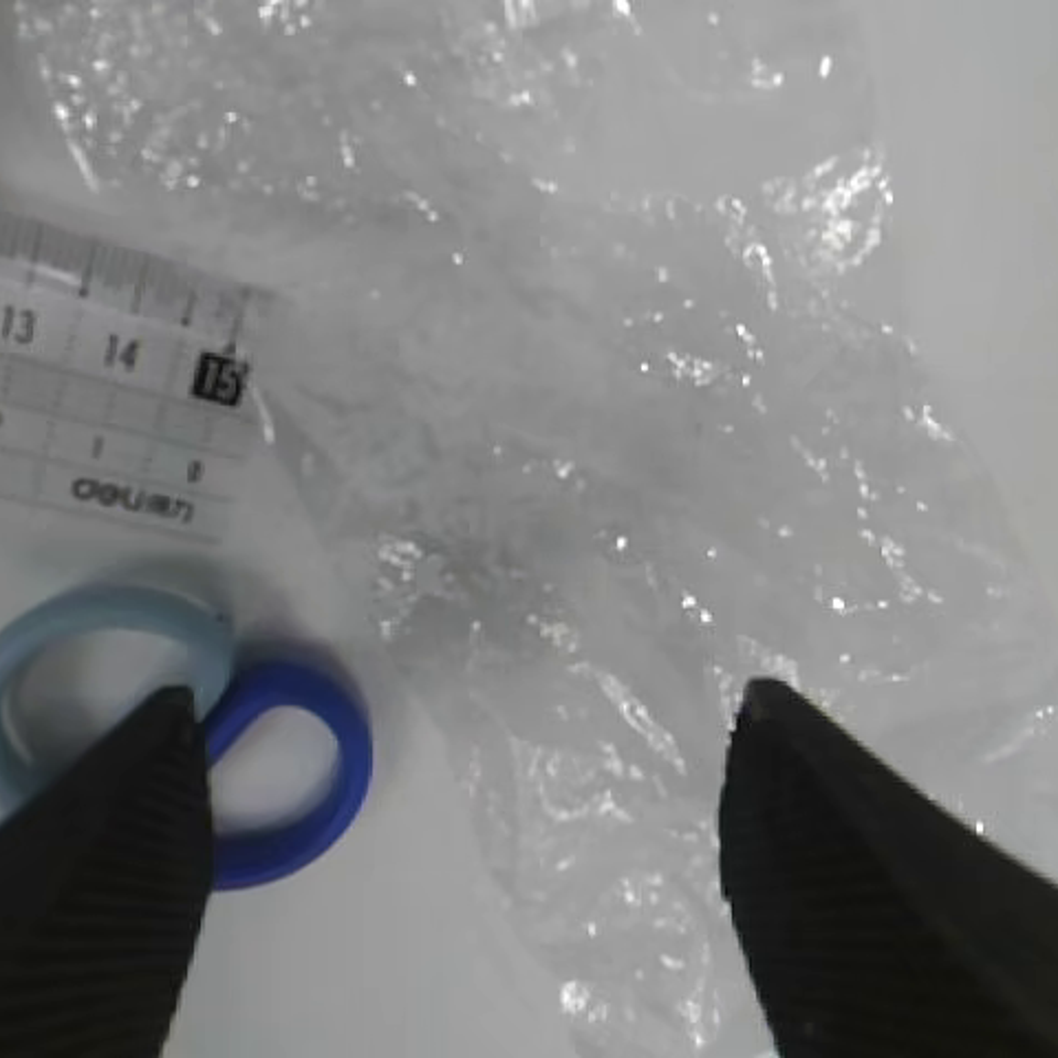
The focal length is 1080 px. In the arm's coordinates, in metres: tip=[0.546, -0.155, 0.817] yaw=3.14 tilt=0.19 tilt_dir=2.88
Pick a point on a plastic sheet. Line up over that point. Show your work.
Plastic sheet: pixel (613, 461)
Where the gripper would land: (427, 600)
Offset right in the picture ≈ 0.025 m
Offset up in the picture ≈ 0.017 m
Picture right, in the arm's axes = (cos(yaw), sin(yaw)) = (cos(3.14), sin(3.14)) = (-1.000, 0.002)
Picture up, in the arm's axes = (-sin(yaw), cos(yaw)) = (-0.002, -1.000)
Move = offset right * picture right + offset up * picture up = 0.025 * (-1.000, 0.002) + 0.017 * (-0.002, -1.000) = (-0.025, -0.017) m
New position = tip + move = (0.546, -0.155) + (-0.025, -0.017) = (0.521, -0.172) m
Length of the move = sqrt((-0.025)^2 + (-0.017)^2) = 0.030 m
Lined up already (within 0.02 m)? 0.030 >= 0.02, so no
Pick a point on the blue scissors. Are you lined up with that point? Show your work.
Blue scissors: pixel (232, 699)
Where the gripper would land: (427, 600)
Offset right in the picture ≈ -0.026 m
Offset up in the picture ≈ -0.009 m
Picture right, in the arm's axes = (cos(yaw), sin(yaw)) = (cos(3.14), sin(3.14)) = (-1.000, 0.002)
Picture up, in the arm's axes = (-sin(yaw), cos(yaw)) = (-0.002, -1.000)
Move = offset right * picture right + offset up * picture up = -0.026 * (-1.000, 0.002) + (-0.009) * (-0.002, -1.000) = (0.026, 0.009) m
New position = tip + move = (0.546, -0.155) + (0.026, 0.009) = (0.572, -0.146) m
Length of the move = sqrt(0.026^2 + 0.009^2) = 0.028 m
Lined up (within 0.02 m)? 0.028 >= 0.02, so no
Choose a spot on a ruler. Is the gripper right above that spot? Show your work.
Ruler: pixel (40, 364)
Where the gripper would land: (427, 600)
Offset right in the picture ≈ -0.040 m
Offset up in the picture ≈ 0.038 m
Picture right, in the arm's axes = (cos(yaw), sin(yaw)) = (cos(3.14), sin(3.14)) = (-1.000, 0.002)
Picture up, in the arm's axes = (-sin(yaw), cos(yaw)) = (-0.002, -1.000)
Move = offset right * picture right + offset up * picture up = -0.040 * (-1.000, 0.002) + 0.038 * (-0.002, -1.000) = (0.040, -0.038) m
New position = tip + move = (0.546, -0.155) + (0.040, -0.038) = (0.586, -0.193) m
Length of the move = sqrt(0.040^2 + (-0.038)^2) = 0.055 m
Lined up (within 0.02 m)? 0.055 >= 0.02, so no
